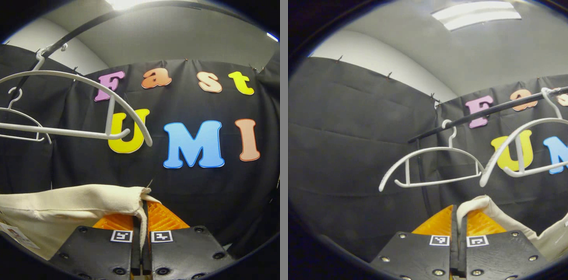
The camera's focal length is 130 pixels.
What is the distance between the camera and the black rail at [505, 105]? No need to be exact.
about 25 cm
Let me know the depth of pixel [489, 59]. No need to be exact.
about 178 cm
Tell me the distance from the viewpoint to pixel [365, 190]. No need to be exact.
about 62 cm
Give me the range from the camera to pixel [545, 62]. No need to be exact.
about 116 cm
The black rail at [505, 105] is how far from pixel [492, 189]? No need to be exact.
about 70 cm
Next: pixel [492, 189] or pixel [431, 67], which is closer to the camera?
pixel [492, 189]
depth of pixel [528, 110]
No need to be exact.
about 75 cm
